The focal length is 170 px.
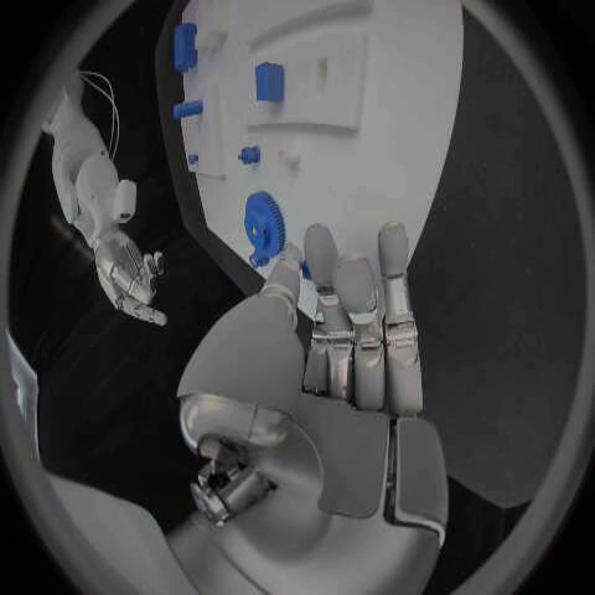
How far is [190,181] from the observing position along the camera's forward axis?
0.313 meters

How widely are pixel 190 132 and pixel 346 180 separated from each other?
26.2cm

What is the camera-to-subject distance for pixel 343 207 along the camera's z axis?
0.110 metres

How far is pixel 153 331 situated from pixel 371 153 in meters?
0.852

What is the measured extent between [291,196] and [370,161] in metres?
0.074

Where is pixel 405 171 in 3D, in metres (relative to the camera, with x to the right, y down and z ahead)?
(0.058, -0.056, 0.072)

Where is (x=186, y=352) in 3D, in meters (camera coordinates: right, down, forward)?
(-0.424, 0.162, 0.525)

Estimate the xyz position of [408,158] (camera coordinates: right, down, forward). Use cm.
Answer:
(5.8, -6.1, 6.7)

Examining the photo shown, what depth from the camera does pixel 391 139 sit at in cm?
6.8

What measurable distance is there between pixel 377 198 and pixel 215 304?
2.295 ft

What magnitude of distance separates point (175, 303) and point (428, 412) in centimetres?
88.7

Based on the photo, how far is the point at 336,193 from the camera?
0.109 meters

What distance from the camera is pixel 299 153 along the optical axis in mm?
111

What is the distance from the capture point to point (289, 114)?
0.299 ft

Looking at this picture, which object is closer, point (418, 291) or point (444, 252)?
point (444, 252)

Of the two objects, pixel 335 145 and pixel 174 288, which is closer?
pixel 335 145

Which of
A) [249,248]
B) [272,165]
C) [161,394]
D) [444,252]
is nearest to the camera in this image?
[444,252]

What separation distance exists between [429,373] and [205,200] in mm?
406

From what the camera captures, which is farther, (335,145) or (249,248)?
(249,248)

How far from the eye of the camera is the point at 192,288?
27.52 inches

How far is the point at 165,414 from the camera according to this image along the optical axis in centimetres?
39.4

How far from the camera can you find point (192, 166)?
0.728 ft

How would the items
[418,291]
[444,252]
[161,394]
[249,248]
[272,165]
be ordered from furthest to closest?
[161,394] → [249,248] → [272,165] → [418,291] → [444,252]
